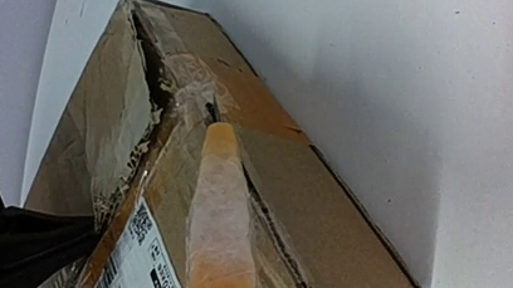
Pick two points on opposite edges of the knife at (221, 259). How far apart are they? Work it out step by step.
Real size ≈ 1.4 cm
Edges: (187, 259), (253, 259)
Size in pixels = 253 - 187 = 66 px
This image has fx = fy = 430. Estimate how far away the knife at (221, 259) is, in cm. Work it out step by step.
Distance from the camera = focal length × real size / size in pixels = 430 × 1.4 / 66 = 9.1 cm
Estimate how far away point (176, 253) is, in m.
0.18
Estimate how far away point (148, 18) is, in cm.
24.1
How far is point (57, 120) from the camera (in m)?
0.56
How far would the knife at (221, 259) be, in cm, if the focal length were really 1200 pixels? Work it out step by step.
Distance from the camera = focal length × real size / size in pixels = 1200 × 1.4 / 66 = 25.5 cm
